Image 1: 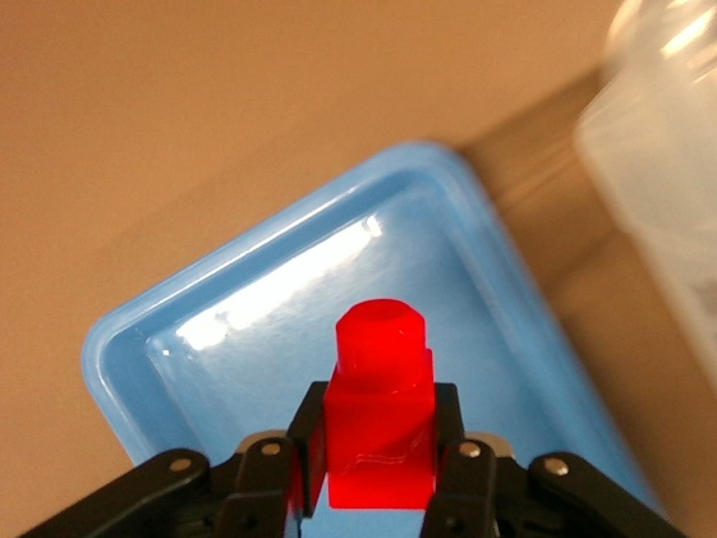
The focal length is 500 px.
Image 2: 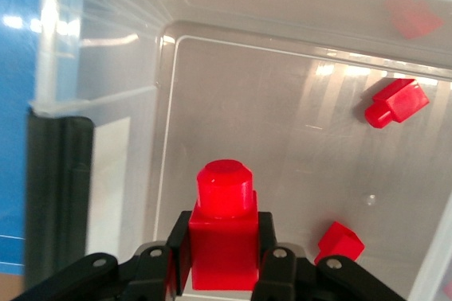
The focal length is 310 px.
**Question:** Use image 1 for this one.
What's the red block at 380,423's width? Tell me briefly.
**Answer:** Around 31 mm, I'd say.

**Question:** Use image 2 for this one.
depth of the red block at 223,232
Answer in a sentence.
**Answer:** It's 137 mm away.

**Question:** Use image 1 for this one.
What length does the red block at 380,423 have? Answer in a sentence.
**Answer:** It comes to about 59 mm.

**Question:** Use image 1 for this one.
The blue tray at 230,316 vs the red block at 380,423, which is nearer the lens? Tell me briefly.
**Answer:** The red block, I think.

